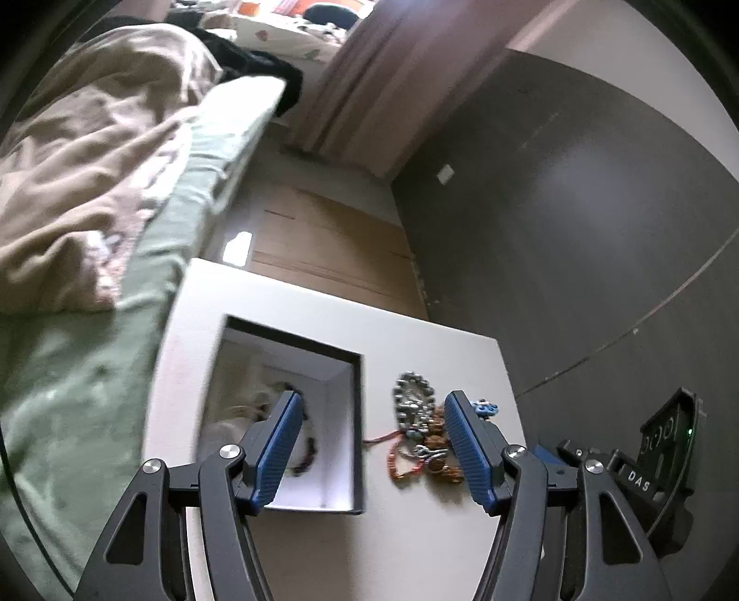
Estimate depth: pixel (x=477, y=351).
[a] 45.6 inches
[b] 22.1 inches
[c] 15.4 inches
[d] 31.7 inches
c

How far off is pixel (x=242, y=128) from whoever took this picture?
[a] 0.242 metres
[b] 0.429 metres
b

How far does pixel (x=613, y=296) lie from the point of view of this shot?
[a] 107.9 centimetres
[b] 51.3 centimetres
b

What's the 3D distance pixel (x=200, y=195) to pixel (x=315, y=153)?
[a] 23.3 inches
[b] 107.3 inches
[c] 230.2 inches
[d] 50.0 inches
d

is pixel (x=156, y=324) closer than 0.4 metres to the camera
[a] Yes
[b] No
a

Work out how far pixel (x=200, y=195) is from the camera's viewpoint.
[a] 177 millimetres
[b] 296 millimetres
b

